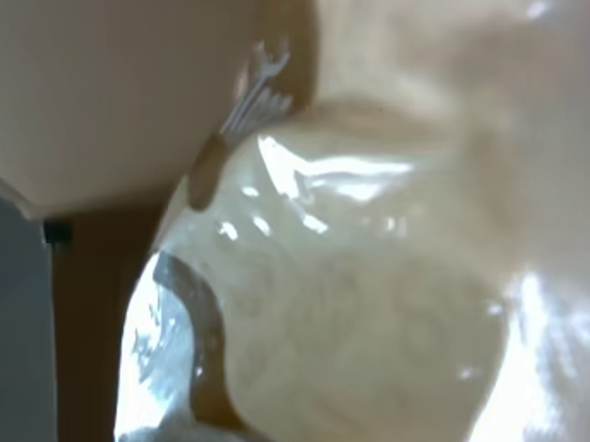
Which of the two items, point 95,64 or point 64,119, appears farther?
point 64,119

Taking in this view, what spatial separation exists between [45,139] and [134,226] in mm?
304

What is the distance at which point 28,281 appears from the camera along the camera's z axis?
7.782ft

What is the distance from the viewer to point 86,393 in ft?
3.243

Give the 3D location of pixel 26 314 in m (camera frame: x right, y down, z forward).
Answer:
(-1.216, 0.424, 2.346)

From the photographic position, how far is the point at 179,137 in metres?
0.862

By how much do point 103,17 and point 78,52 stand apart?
0.069 m

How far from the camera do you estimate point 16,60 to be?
24.44 inches

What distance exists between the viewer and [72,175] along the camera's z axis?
0.933 meters

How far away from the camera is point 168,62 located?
67.6cm

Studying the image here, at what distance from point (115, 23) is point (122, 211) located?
1.782 feet

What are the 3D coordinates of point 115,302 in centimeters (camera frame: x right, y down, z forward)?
(-34.6, 15.8, 103.3)

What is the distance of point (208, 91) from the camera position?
74.7cm

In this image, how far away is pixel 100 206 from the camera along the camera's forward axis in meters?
1.069

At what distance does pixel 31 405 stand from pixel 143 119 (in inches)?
78.73

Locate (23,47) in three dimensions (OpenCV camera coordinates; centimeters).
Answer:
(-31.0, -20.1, 60.0)

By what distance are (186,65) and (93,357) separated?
608 mm

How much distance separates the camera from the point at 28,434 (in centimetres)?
223.5

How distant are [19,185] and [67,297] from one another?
24.1 cm
